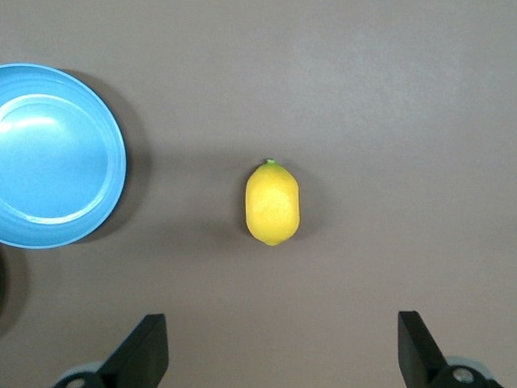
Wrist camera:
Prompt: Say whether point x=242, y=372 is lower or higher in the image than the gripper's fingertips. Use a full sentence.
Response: In the image, point x=242, y=372 appears lower than the gripper's fingertips.

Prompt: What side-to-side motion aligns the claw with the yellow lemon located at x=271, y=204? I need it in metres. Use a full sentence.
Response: The left/right gap between the gripper fingers and the yellow lemon located at x=271, y=204 measures 0.025 m left.

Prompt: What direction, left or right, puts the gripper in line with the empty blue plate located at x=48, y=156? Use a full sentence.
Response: Horizontally, the empty blue plate located at x=48, y=156 is offset from the gripper to the left.

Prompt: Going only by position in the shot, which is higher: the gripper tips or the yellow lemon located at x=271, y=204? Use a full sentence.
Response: In the shot, the yellow lemon located at x=271, y=204 appears higher than the gripper tips.

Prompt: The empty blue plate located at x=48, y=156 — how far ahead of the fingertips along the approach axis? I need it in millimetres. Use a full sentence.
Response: Along the gripper's pointing direction, the empty blue plate located at x=48, y=156 lies ahead of the fingertips by 277 mm.

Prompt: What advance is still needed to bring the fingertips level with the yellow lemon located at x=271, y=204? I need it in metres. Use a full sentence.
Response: The forward offset of the yellow lemon located at x=271, y=204 from the gripper's fingertips along the approach axis is 0.242 m.

